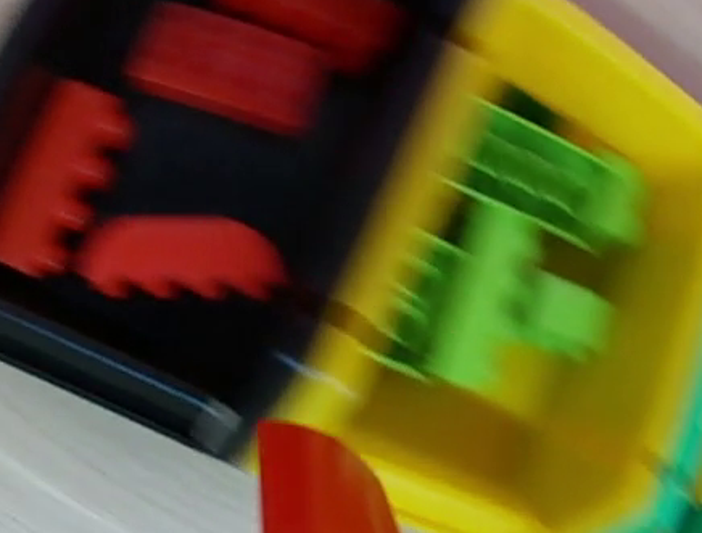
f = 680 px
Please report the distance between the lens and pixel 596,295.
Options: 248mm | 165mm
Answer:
248mm
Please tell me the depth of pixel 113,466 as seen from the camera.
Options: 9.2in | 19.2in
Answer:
9.2in
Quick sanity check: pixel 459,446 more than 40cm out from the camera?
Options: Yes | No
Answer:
No
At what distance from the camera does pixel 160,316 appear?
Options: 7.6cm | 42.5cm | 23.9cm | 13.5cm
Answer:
23.9cm
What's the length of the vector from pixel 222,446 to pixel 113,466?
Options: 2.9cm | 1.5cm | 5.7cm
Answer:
5.7cm
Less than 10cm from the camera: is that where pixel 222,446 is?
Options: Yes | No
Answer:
No
